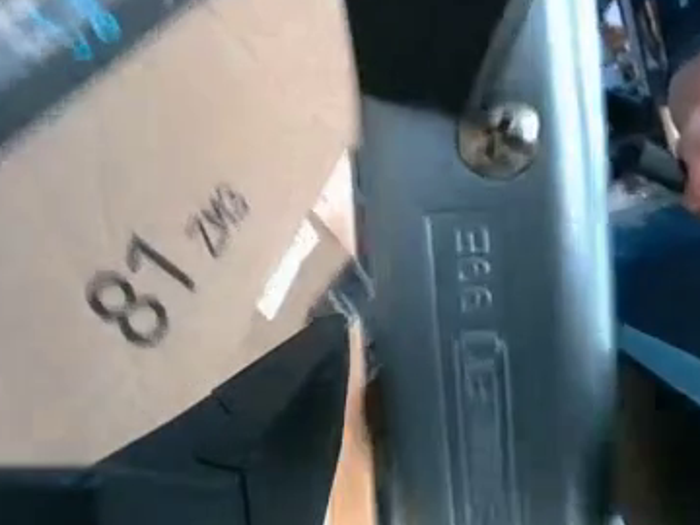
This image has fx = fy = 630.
How far is the point at (30, 18) from where the picture was taken? Use m. Number only. Answer: 0.207
The point at (234, 226) is how far from the camera? Use m. Number only. Answer: 0.242
Compute the depth of the point at (315, 72) in camera coordinates. Use m. Number only. Answer: 0.297
Checking: how far is the point at (28, 72) from my camera right now? Use m. Number only. Answer: 0.201
From where this photo was taken, how far away is the point at (424, 327)? Use m. Number only. Answer: 0.076
Is the point at (189, 339) set back farther from the camera than the point at (389, 76)? Write 1 for yes and 0 for no. Answer: 1
how far away is the point at (234, 226) from the point at (315, 72)
Use m. Number only. Answer: 0.097
